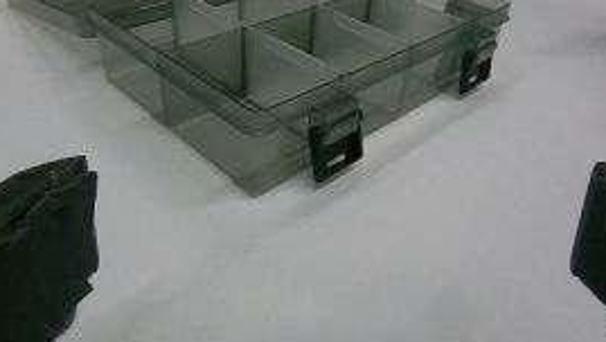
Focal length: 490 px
Query: How far is the box @ x=296, y=59 away from the spot at pixel x=496, y=219?
Result: About 10.8 cm.
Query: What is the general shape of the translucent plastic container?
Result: Rectangular
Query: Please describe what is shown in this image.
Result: A translucent grey-green plastic organiser with internal dividers and black latches rests on a white surface, with dark gripper fingers visible at the left and right edges.
Query: I want to know how far the box @ x=296, y=59 is from the camera.
Result: About 21.5 cm.
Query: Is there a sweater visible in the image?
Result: No, there is not.
